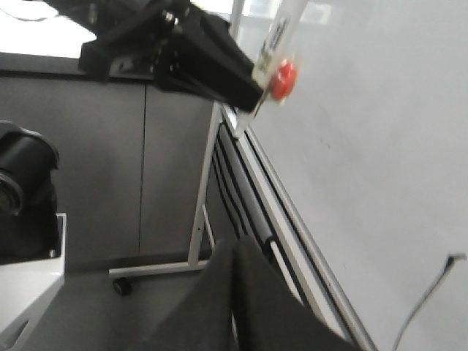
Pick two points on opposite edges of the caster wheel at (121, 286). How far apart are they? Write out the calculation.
Physical size ≈ 6.4 cm
Edges: (118, 278), (126, 295)
Size in pixels = √((126 - 118)² + (295 - 278)²) = 19 px
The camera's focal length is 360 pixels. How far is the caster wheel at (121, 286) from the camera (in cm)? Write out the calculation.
Depth = focal length · physical size / size in pixels = 360 · 6.4 / 19 = 121.3 cm
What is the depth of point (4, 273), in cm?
45.3
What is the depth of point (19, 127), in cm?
44.8
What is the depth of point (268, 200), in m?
0.596
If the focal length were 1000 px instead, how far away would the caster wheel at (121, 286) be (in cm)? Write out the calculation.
Depth = focal length · physical size / size in pixels = 1000 · 6.4 / 19 = 336.8 cm
